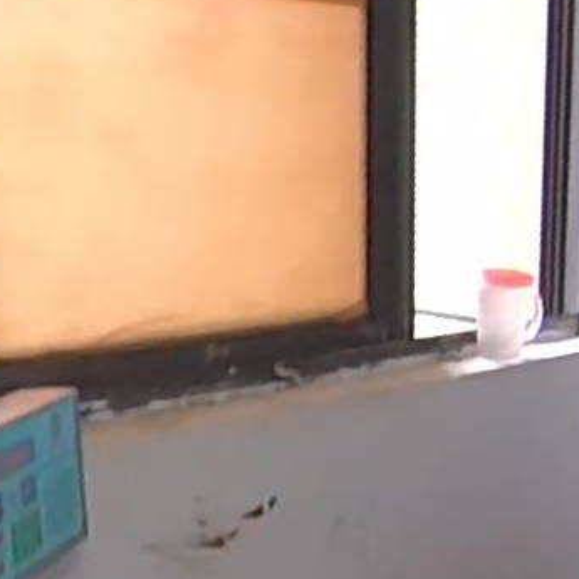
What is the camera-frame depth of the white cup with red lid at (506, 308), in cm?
158.0
